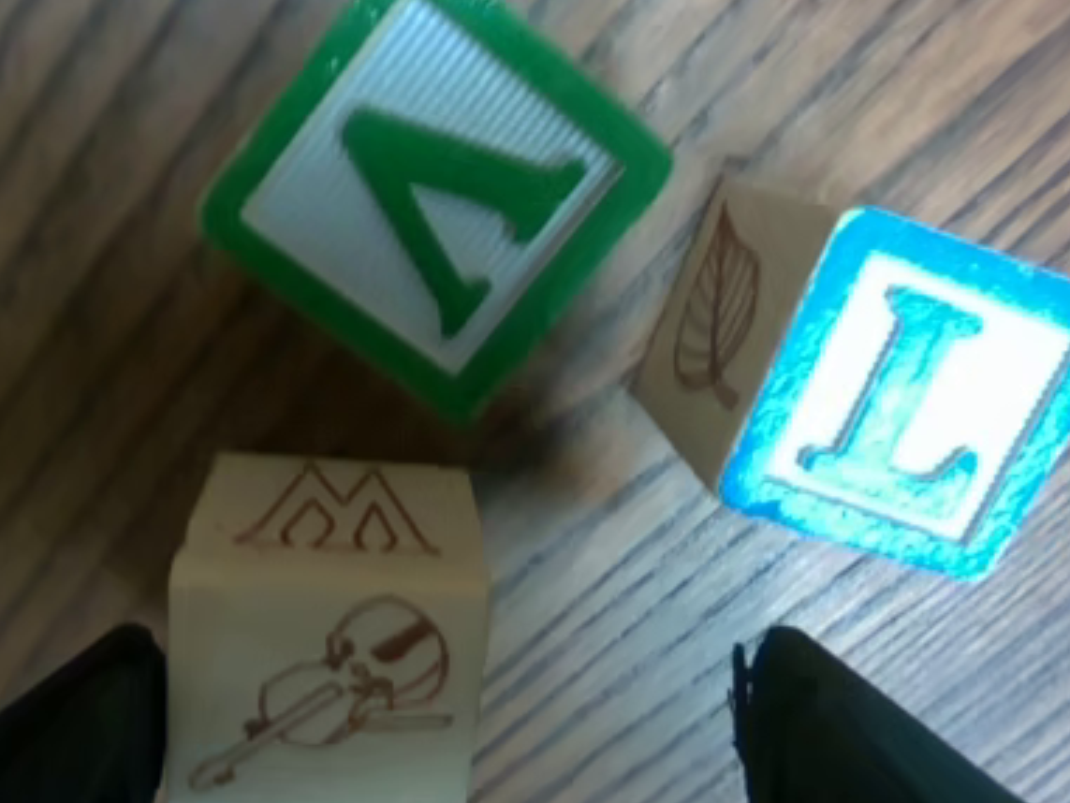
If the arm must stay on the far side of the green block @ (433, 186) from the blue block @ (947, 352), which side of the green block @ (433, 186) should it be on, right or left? left
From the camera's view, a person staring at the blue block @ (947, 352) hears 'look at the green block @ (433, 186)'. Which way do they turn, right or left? left
